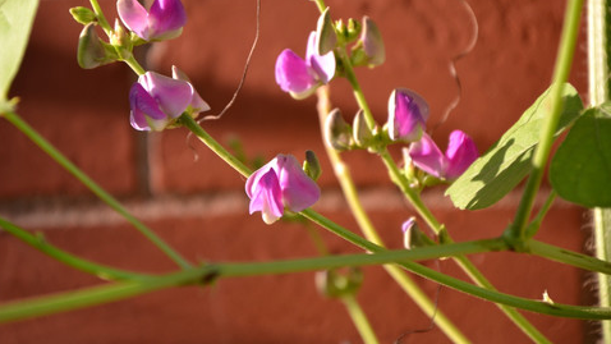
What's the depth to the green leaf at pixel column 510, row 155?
About 35.0 centimeters from the camera.
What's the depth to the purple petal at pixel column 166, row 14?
About 35.2 centimeters from the camera.
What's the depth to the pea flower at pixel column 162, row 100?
About 33.8 centimeters from the camera.
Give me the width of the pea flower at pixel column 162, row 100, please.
Maybe 1.9 centimeters.
